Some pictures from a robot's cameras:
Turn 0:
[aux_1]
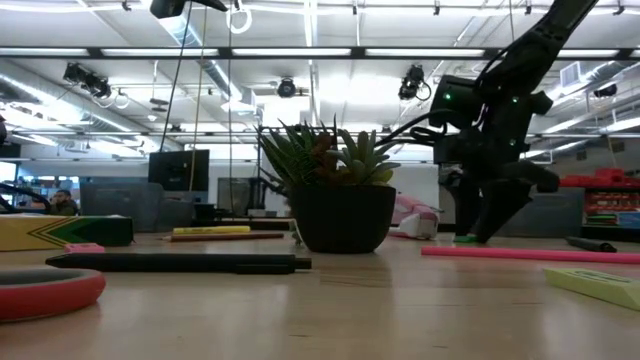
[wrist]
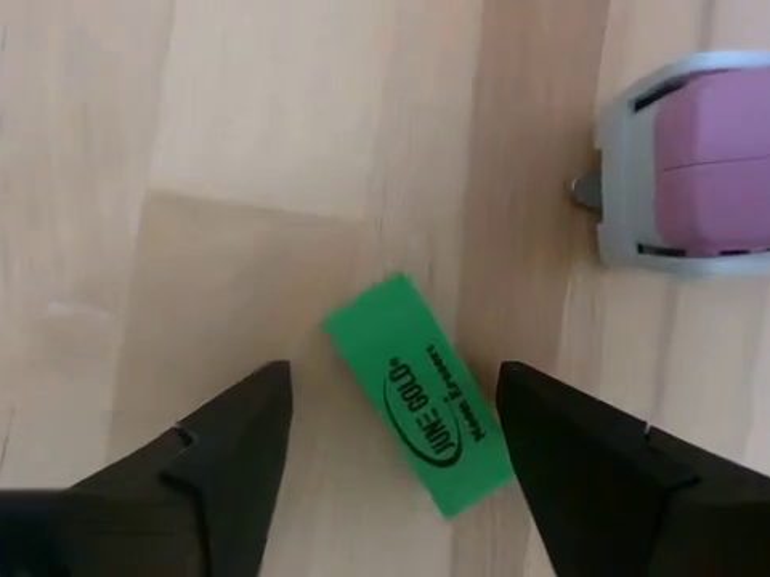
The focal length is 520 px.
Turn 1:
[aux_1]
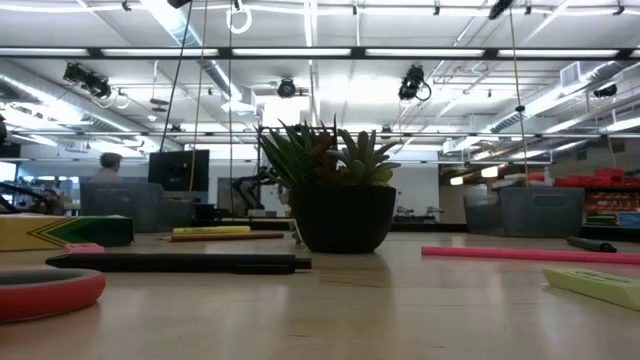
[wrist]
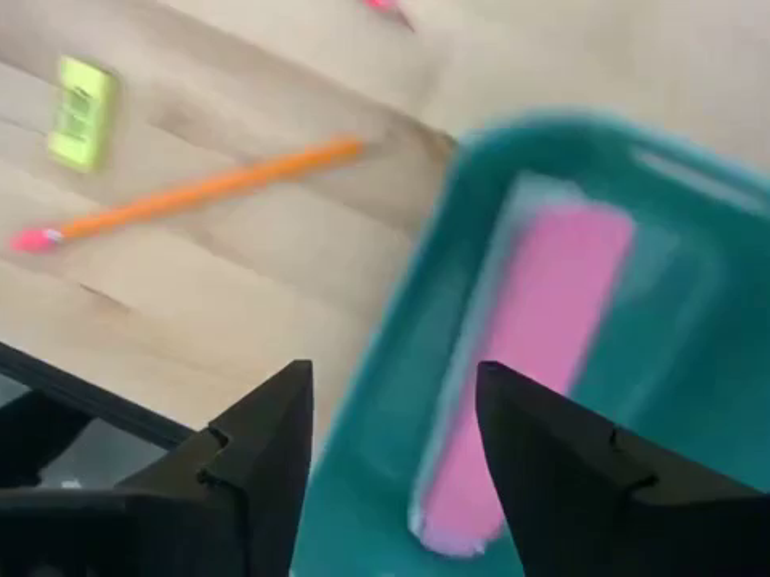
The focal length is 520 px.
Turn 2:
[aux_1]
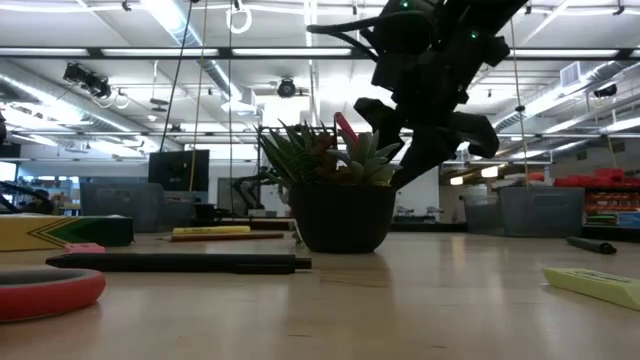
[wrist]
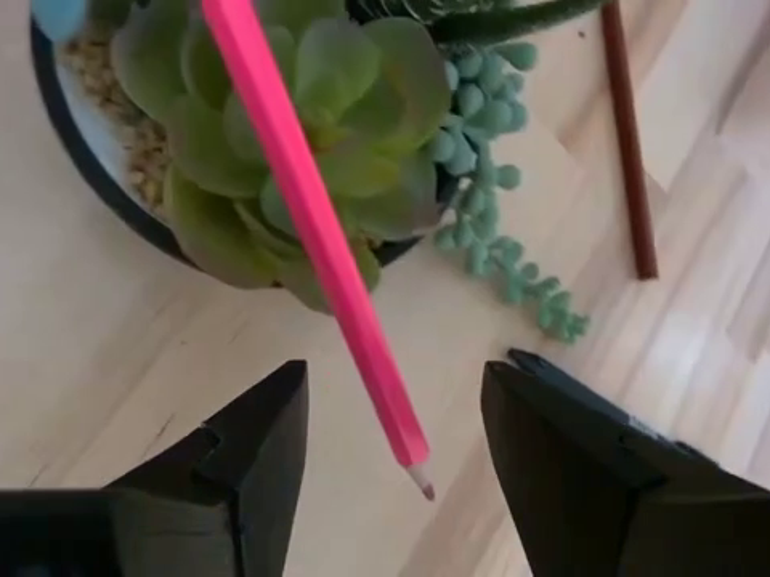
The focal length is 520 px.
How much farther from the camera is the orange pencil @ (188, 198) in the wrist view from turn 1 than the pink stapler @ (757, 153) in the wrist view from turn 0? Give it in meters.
0.176
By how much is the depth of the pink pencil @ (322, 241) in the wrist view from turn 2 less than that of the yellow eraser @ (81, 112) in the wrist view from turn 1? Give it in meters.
0.151
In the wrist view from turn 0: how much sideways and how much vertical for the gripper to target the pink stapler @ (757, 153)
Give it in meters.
0.044 right / 0.049 up
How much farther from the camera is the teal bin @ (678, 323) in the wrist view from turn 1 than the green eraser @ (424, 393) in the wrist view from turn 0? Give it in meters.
0.118
